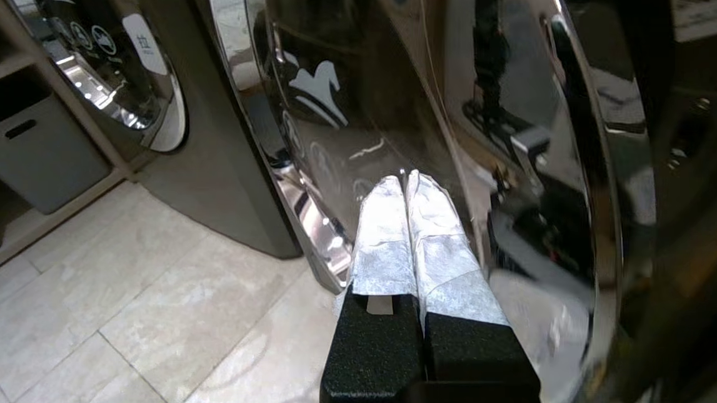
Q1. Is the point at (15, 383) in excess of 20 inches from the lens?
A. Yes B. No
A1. A

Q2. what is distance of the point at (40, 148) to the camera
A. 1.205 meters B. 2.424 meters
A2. A

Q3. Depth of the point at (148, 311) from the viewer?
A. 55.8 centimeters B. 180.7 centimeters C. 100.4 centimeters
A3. C

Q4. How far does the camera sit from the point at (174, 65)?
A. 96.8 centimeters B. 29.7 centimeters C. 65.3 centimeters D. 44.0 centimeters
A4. C

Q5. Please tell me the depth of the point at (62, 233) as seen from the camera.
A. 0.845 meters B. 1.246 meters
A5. B

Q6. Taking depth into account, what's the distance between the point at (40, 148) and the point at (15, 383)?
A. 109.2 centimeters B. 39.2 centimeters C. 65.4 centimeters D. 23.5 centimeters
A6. C

